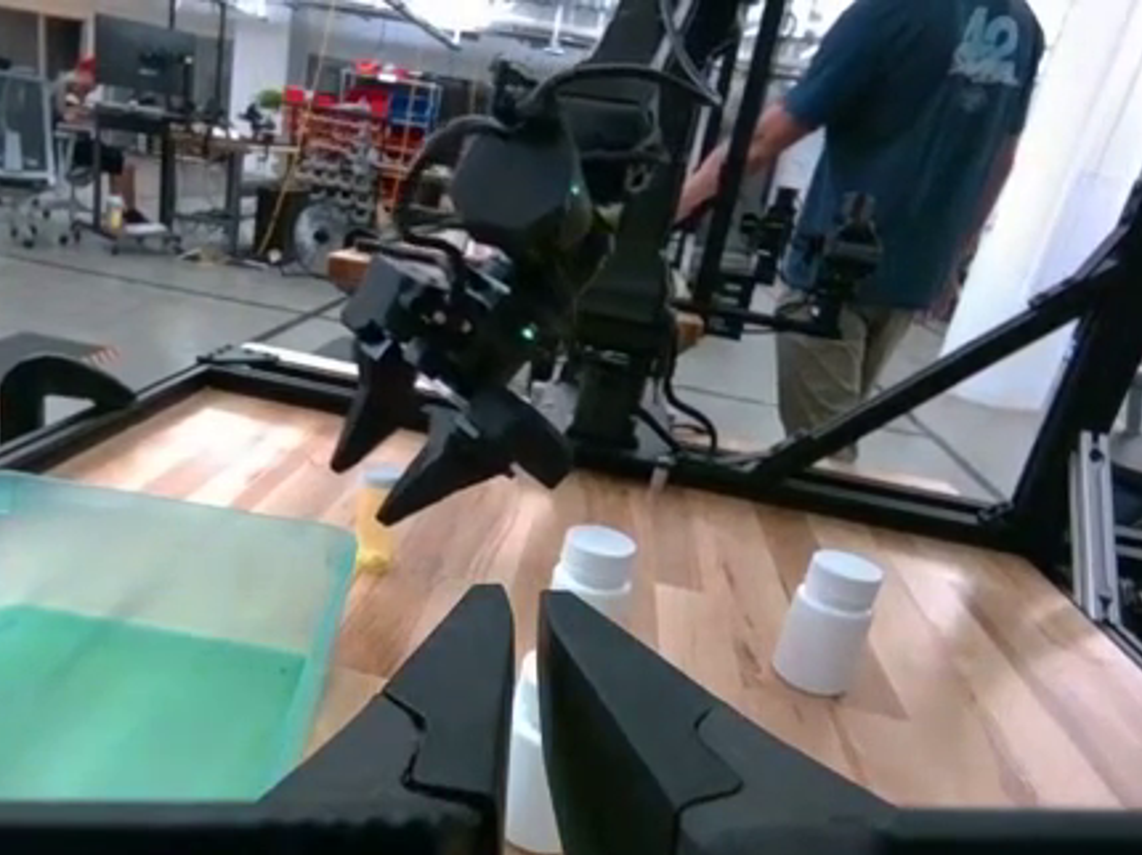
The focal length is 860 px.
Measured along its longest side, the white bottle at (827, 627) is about 79 mm.
